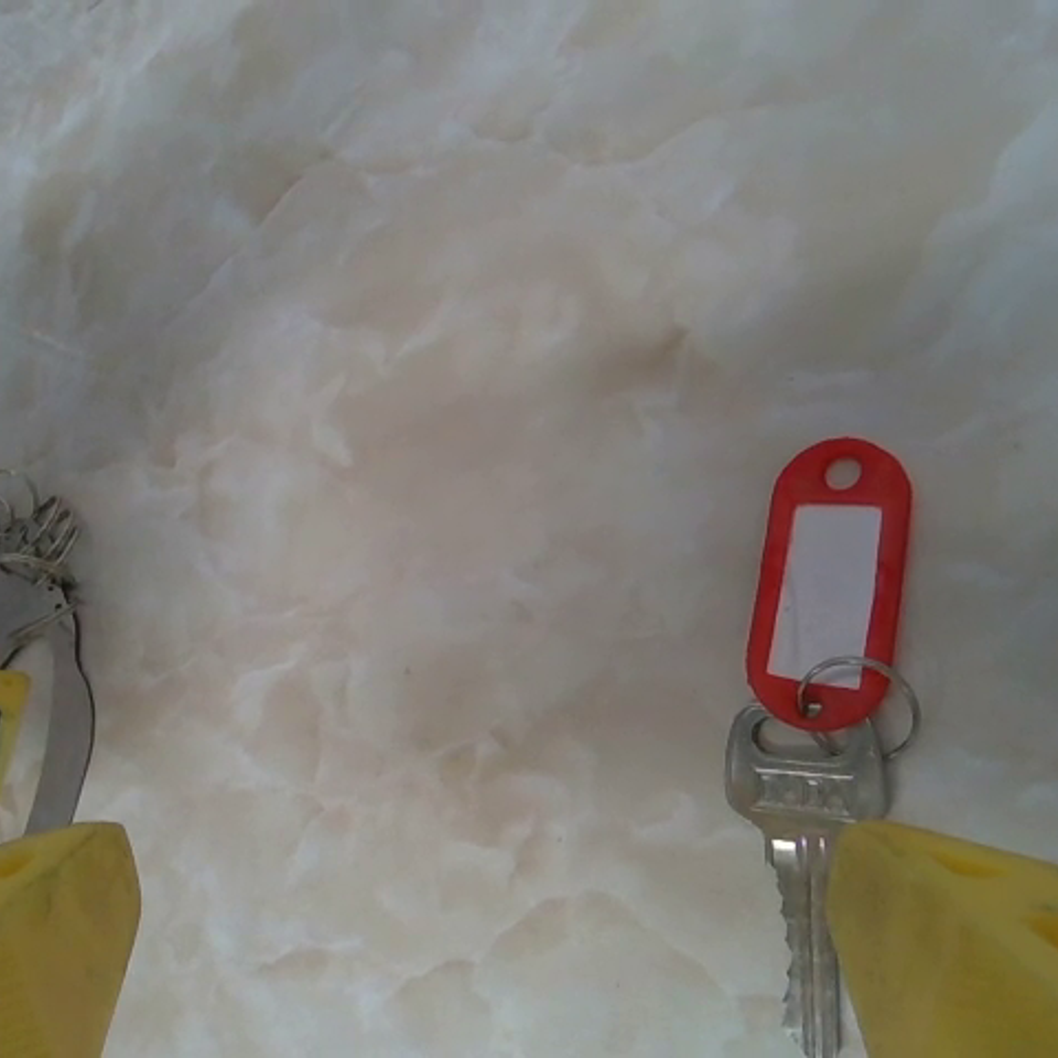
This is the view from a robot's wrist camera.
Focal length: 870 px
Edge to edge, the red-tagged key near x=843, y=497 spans 2.2 cm.
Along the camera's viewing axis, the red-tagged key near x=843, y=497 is 14.4 cm out.
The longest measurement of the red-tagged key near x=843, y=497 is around 4.8 cm.
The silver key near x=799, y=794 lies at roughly 13.8 cm from the camera.
